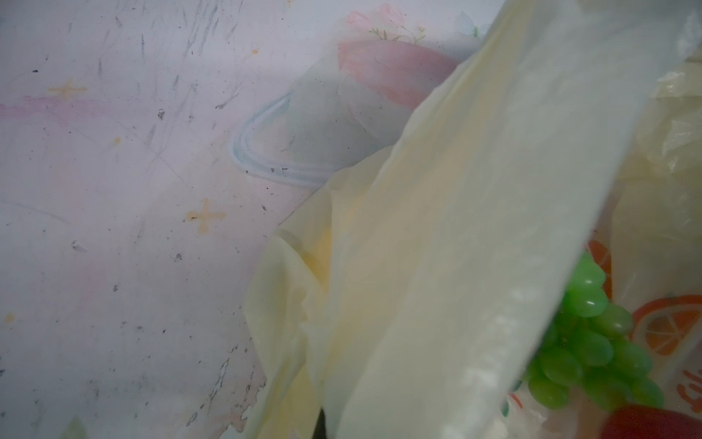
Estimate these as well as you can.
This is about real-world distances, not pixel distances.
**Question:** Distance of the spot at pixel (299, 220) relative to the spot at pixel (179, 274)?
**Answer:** Approximately 0.081m.

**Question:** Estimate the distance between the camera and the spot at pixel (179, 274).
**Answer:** Approximately 0.153m.

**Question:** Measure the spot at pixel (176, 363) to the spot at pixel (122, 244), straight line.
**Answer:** Approximately 0.077m.

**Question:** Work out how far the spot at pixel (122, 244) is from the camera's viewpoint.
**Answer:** Approximately 0.153m.

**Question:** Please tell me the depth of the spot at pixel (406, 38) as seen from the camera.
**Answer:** Approximately 0.236m.

